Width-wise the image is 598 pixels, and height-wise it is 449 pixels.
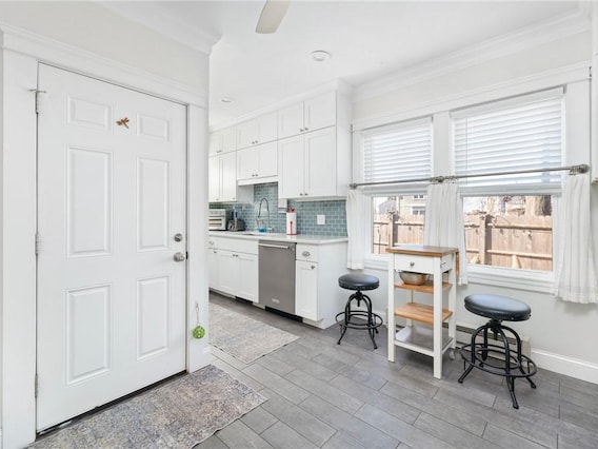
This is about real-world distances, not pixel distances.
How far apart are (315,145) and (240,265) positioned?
1838mm

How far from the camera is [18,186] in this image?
5.32 feet

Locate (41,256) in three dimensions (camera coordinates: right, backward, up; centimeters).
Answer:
(-144, -171, -18)

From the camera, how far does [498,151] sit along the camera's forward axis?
2.47 meters

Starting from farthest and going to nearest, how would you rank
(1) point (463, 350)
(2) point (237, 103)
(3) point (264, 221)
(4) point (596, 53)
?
(3) point (264, 221) → (2) point (237, 103) → (1) point (463, 350) → (4) point (596, 53)

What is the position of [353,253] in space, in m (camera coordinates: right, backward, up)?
(0.64, -3.34, -0.34)

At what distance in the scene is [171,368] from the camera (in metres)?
2.25

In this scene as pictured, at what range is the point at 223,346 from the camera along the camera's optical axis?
2778 millimetres

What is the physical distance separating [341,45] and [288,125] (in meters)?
1.31

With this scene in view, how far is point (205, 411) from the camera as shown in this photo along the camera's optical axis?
1.87 m

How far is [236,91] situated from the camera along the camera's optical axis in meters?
3.51

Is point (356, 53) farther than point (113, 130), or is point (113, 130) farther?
point (356, 53)

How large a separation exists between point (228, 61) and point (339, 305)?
2.81 metres

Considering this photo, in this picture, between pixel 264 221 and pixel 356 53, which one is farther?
pixel 264 221

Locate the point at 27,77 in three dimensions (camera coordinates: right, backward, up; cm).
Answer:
(-146, -165, 79)

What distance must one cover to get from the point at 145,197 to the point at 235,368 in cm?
150

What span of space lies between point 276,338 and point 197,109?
222cm

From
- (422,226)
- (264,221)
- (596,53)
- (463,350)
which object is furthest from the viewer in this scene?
(264,221)

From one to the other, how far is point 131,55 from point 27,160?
0.94 meters

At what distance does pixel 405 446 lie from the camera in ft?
5.02

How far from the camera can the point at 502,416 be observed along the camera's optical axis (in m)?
1.71

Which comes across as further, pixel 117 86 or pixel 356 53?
pixel 356 53

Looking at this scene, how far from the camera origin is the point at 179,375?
2295 mm
